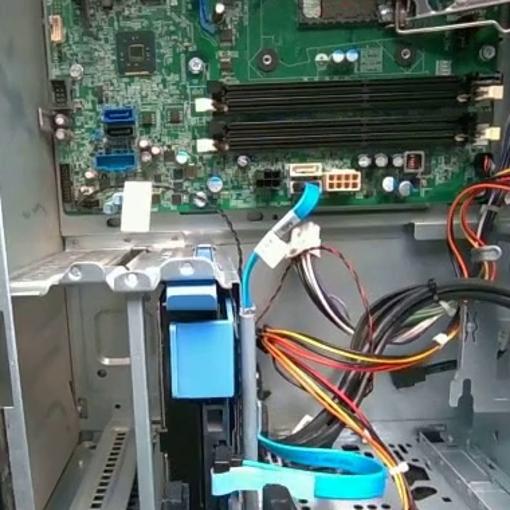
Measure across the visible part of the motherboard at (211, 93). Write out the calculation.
Actual span ~ 23.6 cm
Edge pixels: (53, 93), (501, 93)
Span in pixels = 501 - 53 = 448 px
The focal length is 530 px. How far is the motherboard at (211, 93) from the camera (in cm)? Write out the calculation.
Distance = focal length * actual span / span in pixels = 530 * 23.6 / 448 = 27.9 cm
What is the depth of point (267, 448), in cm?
24.3
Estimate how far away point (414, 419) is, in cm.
34.5
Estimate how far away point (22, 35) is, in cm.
25.6
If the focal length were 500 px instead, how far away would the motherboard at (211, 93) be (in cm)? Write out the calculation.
Distance = focal length * actual span / span in pixels = 500 * 23.6 / 448 = 26.3 cm
